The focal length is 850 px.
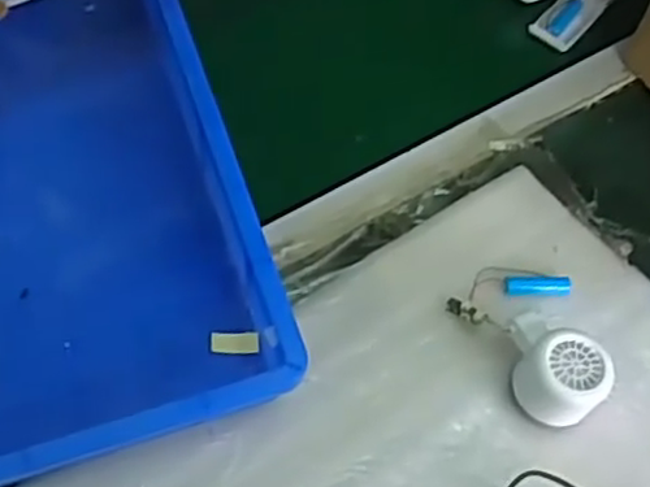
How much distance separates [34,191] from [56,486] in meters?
0.241

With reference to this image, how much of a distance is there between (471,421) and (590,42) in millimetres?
381

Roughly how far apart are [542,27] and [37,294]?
0.500m

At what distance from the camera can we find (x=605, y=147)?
0.727 metres

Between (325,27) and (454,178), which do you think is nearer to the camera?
(454,178)

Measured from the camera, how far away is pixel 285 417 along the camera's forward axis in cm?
58.4

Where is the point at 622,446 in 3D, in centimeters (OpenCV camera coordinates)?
(20.8, 14.3, 58.8)

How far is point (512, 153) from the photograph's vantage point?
71.6 centimetres

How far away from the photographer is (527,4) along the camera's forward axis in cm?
80.2

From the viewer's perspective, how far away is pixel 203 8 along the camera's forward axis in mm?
847

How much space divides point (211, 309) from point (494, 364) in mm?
212

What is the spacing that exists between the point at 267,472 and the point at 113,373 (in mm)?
131

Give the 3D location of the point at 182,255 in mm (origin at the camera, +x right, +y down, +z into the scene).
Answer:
(-109, 10, 648)

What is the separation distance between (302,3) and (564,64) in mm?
259

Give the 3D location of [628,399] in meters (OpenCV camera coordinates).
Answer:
(0.216, 0.112, 0.599)

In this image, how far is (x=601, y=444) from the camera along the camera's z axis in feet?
1.930

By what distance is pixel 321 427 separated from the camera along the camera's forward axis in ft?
1.914

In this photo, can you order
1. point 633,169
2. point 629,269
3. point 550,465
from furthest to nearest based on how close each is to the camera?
point 633,169, point 629,269, point 550,465

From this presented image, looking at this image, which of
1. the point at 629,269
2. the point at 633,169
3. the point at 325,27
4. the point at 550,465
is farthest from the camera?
the point at 325,27

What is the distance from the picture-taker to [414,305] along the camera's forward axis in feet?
2.071

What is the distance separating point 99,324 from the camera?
61.7cm

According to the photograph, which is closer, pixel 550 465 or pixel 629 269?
pixel 550 465
